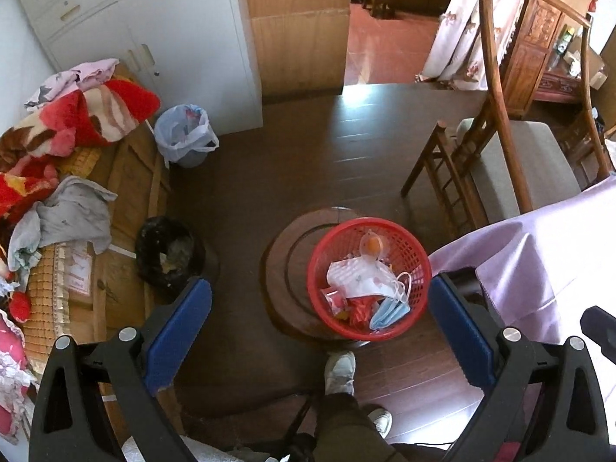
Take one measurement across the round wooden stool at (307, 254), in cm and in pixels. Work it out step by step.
True span ≈ 30.8 cm
Edges: (295, 337), (315, 209)
Span in pixels = √((315 - 295)² + (337 - 209)²) = 130 px
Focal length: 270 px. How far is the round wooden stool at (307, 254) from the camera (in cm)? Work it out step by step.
Depth = focal length × true span / span in pixels = 270 × 30.8 / 130 = 64.0 cm
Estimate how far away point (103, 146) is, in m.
0.61
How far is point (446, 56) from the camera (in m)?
1.53
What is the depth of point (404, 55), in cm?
200.3
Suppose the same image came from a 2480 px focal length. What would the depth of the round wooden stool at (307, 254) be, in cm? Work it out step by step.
Depth = focal length × true span / span in pixels = 2480 × 30.8 / 130 = 587.6 cm
